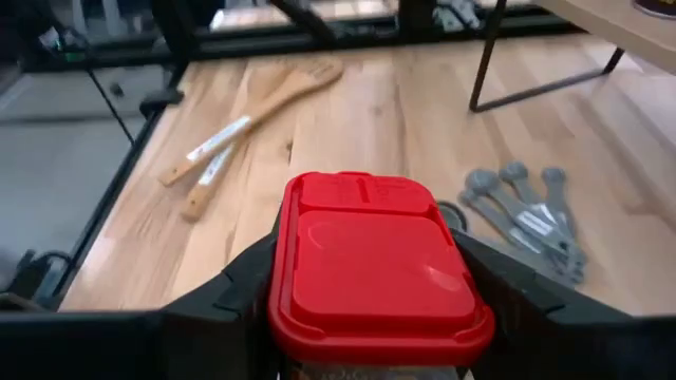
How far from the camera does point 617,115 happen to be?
14.95 inches

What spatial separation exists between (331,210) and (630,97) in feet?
1.55

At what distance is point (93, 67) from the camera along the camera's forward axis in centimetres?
55.2

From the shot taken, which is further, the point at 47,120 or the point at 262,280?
the point at 47,120

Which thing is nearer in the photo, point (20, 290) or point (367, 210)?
point (367, 210)

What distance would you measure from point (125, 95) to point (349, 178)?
1.755ft

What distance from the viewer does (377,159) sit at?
1.213 feet

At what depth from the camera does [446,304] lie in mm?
69

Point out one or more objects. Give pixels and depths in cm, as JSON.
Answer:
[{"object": "red tin", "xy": [372, 263], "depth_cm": 7.8}]

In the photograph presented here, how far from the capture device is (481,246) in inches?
3.52

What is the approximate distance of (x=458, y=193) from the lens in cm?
33.0

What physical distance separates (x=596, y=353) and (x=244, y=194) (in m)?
0.33

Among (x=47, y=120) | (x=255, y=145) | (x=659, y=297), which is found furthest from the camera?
(x=47, y=120)

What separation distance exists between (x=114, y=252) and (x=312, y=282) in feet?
1.07

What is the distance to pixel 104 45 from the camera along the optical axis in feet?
1.85

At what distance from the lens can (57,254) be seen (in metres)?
0.31

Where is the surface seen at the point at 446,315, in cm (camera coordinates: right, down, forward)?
(2.1, 2.4, 6.7)

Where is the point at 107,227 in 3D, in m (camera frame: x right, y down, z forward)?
(-0.231, 0.036, 0.342)
